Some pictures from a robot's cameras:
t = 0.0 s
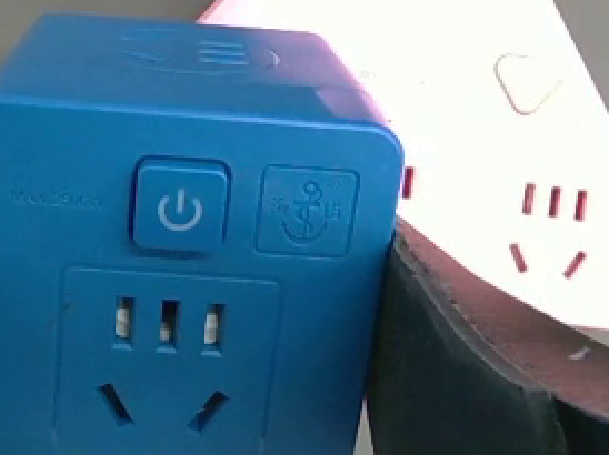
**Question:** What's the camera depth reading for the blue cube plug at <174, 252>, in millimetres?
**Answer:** Looks like 117 mm.

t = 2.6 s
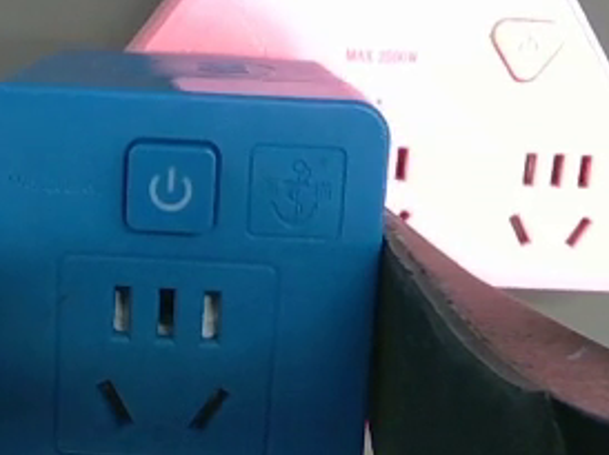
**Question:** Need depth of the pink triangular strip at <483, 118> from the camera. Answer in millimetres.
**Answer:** That's 195 mm.

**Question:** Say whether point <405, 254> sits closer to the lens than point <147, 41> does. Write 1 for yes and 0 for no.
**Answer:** 1

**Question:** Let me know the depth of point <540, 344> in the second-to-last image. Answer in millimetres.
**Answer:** It's roughly 94 mm from the lens.

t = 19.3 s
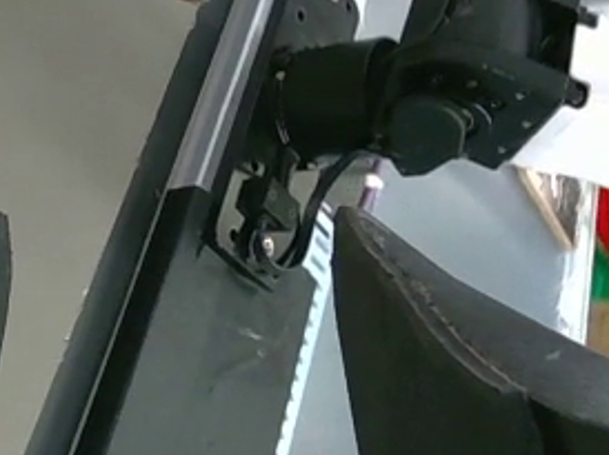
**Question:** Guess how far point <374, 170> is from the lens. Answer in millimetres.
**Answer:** Around 566 mm.

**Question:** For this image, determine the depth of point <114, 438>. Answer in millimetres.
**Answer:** Looks like 370 mm.

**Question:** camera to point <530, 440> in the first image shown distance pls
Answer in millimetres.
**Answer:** 80 mm or so.

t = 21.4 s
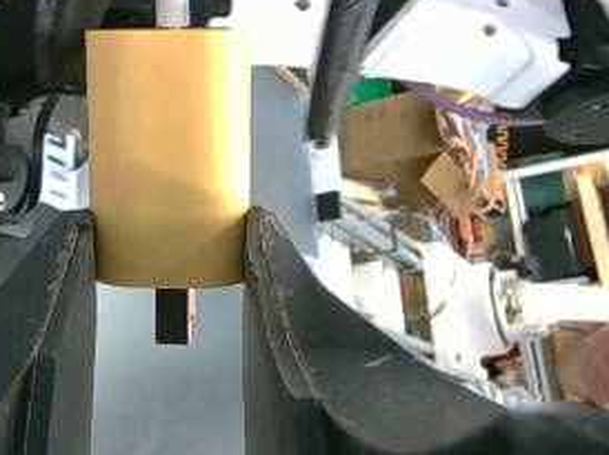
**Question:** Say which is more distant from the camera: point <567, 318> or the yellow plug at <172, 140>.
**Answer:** That's point <567, 318>.

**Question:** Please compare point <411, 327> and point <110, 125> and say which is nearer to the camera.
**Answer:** Point <110, 125> is the nearer one.

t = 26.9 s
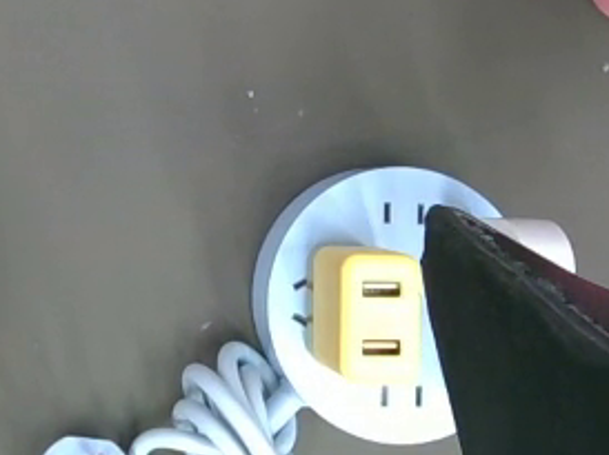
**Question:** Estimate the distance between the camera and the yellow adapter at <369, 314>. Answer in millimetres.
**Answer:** 279 mm or so.

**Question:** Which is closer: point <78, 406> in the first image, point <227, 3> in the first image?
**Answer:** Point <78, 406> in the first image, by the look of it.

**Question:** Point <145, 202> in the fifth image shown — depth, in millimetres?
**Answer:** Somewhere near 336 mm.

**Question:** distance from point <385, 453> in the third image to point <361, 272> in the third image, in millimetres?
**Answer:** 24 mm

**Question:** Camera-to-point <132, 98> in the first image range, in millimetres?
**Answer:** 113 mm.

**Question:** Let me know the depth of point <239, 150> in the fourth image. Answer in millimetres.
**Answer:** 140 mm.

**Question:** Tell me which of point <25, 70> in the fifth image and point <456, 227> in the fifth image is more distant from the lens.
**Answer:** point <25, 70> in the fifth image

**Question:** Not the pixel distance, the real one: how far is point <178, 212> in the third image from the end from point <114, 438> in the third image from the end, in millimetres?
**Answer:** 107 mm

